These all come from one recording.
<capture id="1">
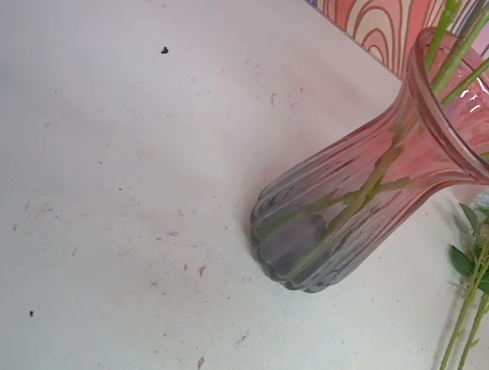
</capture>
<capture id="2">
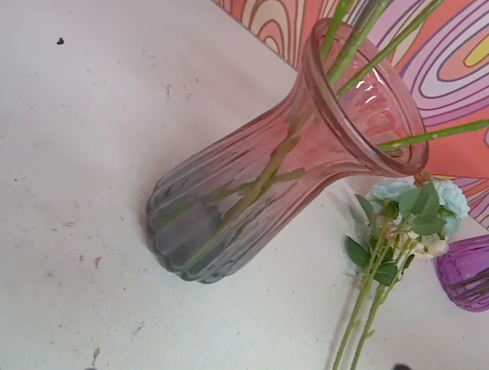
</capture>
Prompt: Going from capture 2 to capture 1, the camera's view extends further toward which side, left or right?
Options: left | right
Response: left

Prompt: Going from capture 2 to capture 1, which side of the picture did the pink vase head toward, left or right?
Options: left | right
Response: right

